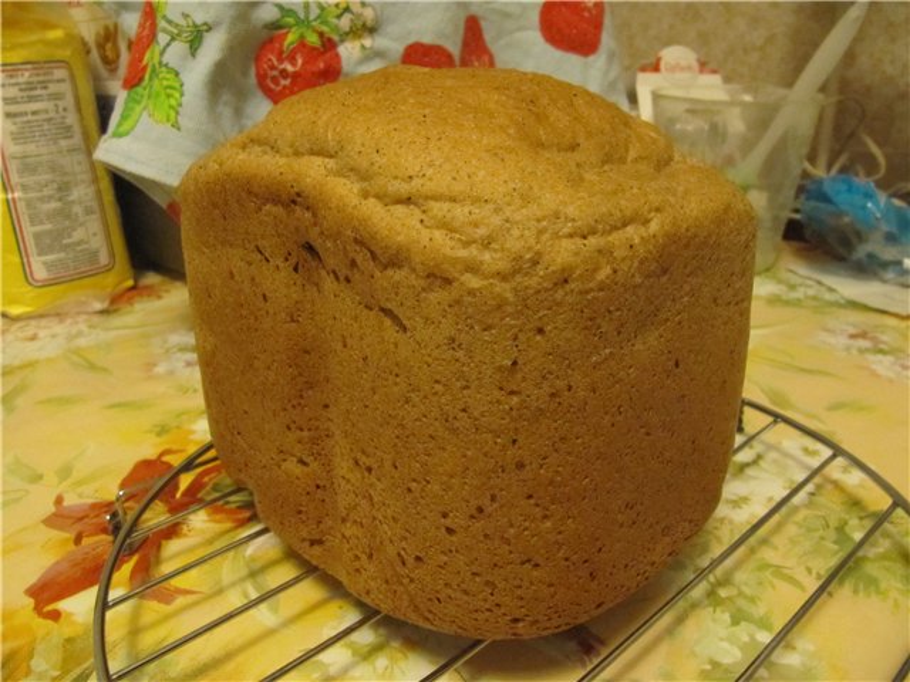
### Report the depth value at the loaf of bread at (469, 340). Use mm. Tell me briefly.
297 mm, roughly.

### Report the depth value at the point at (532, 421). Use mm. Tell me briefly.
303 mm, roughly.

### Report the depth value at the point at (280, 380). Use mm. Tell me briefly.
354 mm, roughly.

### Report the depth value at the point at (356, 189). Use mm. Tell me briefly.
316 mm, roughly.

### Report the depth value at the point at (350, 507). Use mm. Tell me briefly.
346 mm, roughly.

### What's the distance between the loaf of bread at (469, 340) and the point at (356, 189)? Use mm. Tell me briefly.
Close to 58 mm.

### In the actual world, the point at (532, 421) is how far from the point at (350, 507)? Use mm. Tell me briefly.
76 mm or so.

